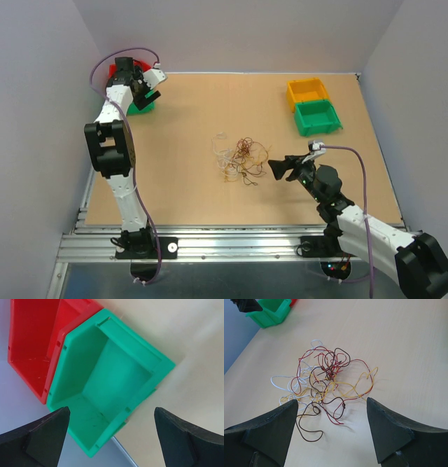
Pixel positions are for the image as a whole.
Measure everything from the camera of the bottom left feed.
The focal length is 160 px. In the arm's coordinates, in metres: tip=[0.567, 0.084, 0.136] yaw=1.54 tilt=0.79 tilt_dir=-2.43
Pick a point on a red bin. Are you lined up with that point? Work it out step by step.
Red bin: at (28, 334)
Going straight down, the gripper lands at: (131, 397)
Error right in the image: about -0.222 m
Error up in the image: about 0.073 m
Image right, in the arm's axes = (cos(yaw), sin(yaw)) = (cos(1.54), sin(1.54)) = (0.031, 1.000)
Image up, in the arm's axes = (-sin(yaw), cos(yaw)) = (-1.000, 0.031)
Move = error right * image right + error up * image up = -0.222 * (0.031, 1.000) + 0.073 * (-1.000, 0.031) = (-0.080, -0.220) m
New position = tip + move = (0.567, 0.084) + (-0.080, -0.220) = (0.487, -0.136) m
Length of the move = sqrt((-0.080)^2 + (-0.220)^2) = 0.234 m
Lined up (within 0.02 m)? 0.234 >= 0.02, so no
